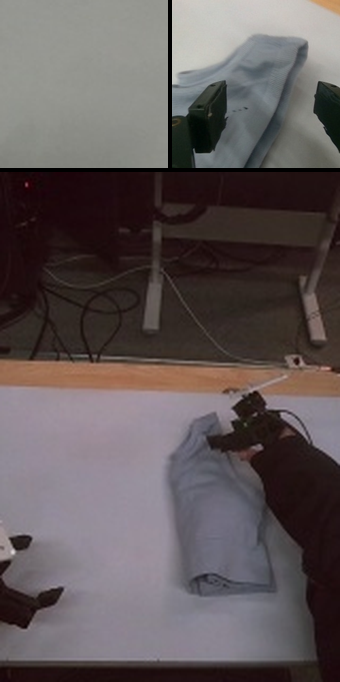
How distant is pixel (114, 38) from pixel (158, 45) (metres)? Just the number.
0.02
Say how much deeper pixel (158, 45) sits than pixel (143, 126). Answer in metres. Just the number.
0.03
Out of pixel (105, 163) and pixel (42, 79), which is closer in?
pixel (105, 163)
